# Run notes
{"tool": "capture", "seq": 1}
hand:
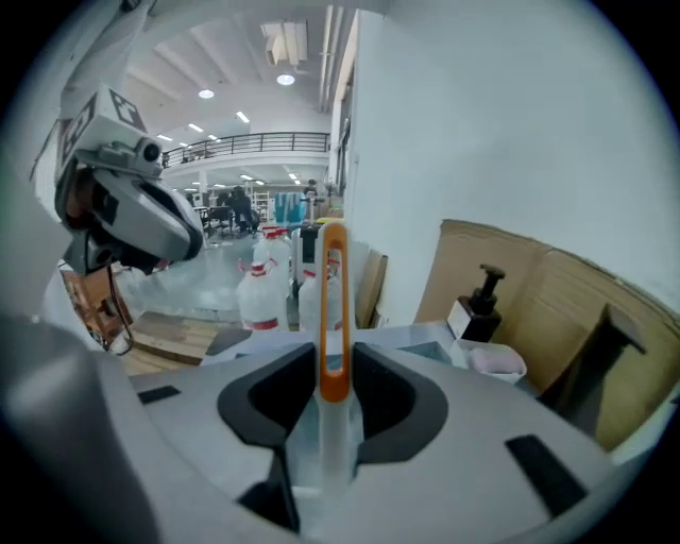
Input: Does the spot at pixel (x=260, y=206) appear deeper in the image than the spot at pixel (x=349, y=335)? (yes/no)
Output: Yes
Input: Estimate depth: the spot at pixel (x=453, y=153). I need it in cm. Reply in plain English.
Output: 35.5 centimetres or so.
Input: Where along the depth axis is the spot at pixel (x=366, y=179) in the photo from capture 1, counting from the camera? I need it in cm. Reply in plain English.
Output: The depth is 121.6 centimetres.
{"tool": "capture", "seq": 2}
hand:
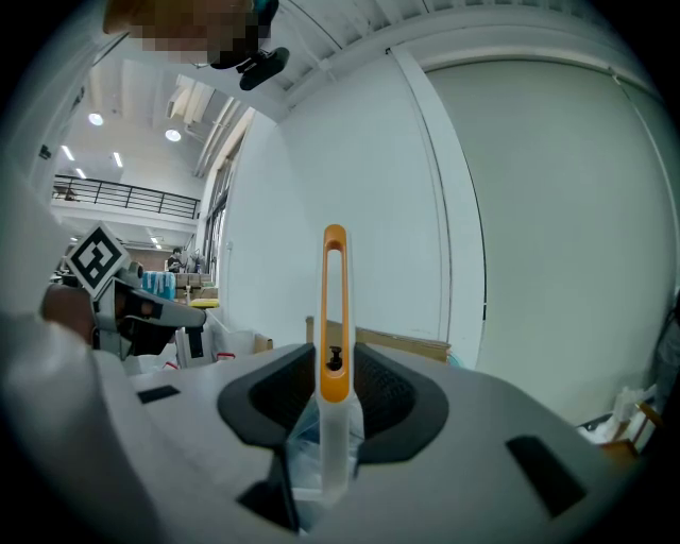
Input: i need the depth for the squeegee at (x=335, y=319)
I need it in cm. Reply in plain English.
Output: It's roughly 66.1 centimetres from the lens.
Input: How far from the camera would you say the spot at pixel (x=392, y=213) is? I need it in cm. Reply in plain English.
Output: 55.3 centimetres.
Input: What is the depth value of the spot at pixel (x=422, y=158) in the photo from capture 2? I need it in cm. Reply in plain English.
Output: Roughly 48.7 centimetres from the viewpoint.
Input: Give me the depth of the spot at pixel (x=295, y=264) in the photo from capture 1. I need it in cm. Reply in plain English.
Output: Estimated at 117.0 centimetres.
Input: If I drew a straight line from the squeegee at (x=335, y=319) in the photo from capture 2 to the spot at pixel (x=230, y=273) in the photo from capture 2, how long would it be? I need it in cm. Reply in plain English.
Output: Roughly 144.8 centimetres.
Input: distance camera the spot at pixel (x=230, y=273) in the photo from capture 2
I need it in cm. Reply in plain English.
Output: Its depth is about 152.6 centimetres.
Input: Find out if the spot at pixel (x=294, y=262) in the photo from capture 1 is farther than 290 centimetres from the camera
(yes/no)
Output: No
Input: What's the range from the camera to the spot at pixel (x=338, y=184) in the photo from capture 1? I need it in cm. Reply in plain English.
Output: Depth: 417.3 centimetres.
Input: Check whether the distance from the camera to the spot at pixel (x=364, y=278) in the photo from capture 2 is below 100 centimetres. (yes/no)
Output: Yes
